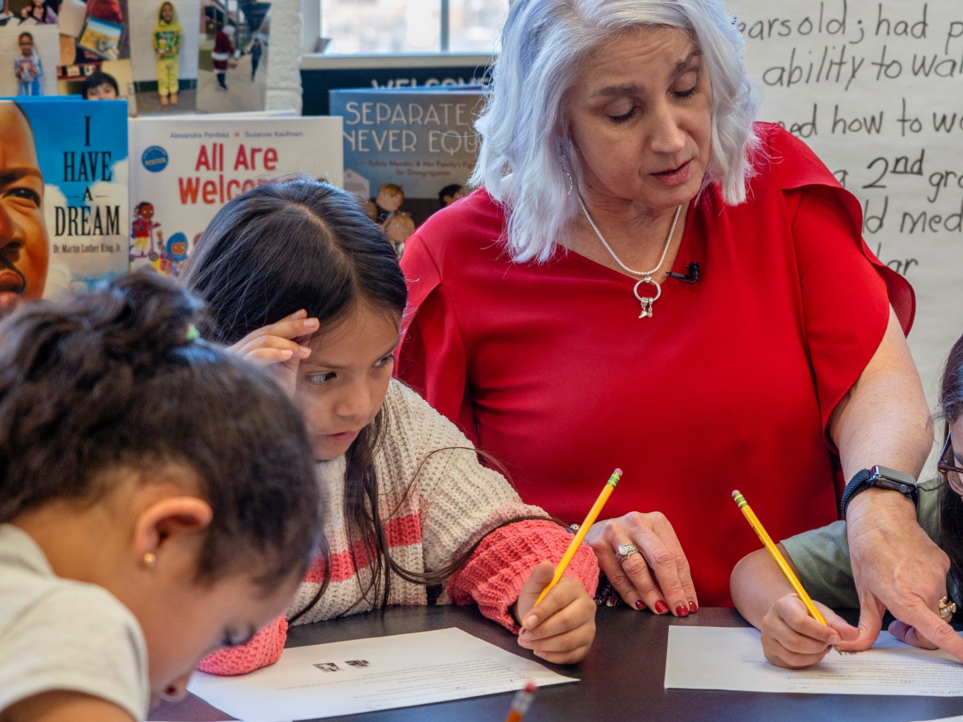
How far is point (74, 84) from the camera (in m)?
2.44
